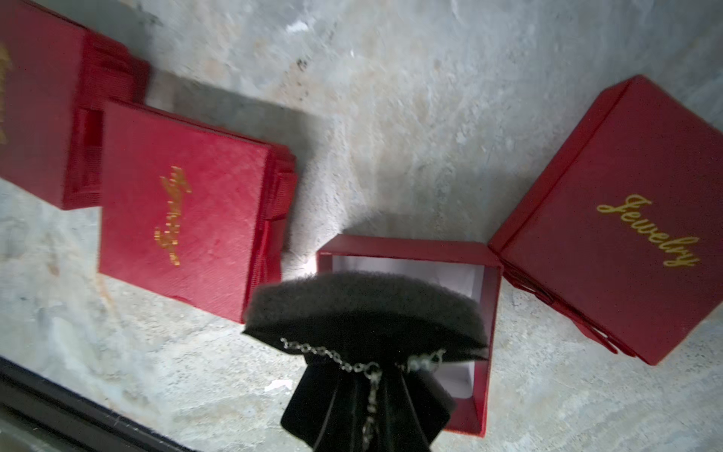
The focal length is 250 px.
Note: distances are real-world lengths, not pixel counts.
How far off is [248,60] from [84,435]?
0.303 meters

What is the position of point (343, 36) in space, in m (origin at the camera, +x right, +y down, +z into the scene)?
(-0.013, -0.089, 0.129)

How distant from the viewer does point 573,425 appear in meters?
0.146

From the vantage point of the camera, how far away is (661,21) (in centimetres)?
11.0

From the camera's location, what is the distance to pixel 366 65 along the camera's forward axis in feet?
0.427

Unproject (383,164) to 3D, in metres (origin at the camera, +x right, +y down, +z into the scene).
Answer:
(0.008, -0.030, 0.137)

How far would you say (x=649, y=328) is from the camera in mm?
112

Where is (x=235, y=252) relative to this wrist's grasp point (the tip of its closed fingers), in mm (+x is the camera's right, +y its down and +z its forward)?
(-64, -38, 25)

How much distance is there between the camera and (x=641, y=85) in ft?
0.332

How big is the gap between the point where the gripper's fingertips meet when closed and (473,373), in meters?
0.074

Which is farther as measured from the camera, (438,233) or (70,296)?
(70,296)

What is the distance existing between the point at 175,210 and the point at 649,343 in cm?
22.4

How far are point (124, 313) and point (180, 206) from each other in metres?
0.126

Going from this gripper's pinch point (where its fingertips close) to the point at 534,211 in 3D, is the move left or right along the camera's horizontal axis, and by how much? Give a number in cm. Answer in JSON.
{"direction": "right", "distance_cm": 7.4}

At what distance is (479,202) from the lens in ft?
0.438

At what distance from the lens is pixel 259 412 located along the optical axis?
0.178 meters

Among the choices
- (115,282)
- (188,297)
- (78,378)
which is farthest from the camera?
(78,378)

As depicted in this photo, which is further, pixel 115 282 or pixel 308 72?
pixel 115 282

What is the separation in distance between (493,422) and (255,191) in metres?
0.182

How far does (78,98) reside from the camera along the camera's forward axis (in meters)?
0.119

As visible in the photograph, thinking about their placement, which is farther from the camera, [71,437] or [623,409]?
[71,437]

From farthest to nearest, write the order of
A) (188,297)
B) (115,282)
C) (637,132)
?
(115,282)
(188,297)
(637,132)

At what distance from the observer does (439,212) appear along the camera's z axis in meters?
0.137

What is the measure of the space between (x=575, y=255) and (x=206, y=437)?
0.862 ft

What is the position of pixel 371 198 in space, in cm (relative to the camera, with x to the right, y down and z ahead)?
(0.2, -1.3, 14.1)

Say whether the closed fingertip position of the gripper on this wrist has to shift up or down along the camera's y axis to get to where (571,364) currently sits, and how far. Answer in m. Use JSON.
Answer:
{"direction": "down", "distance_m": 0.023}

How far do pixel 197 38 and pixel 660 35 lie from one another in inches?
8.89
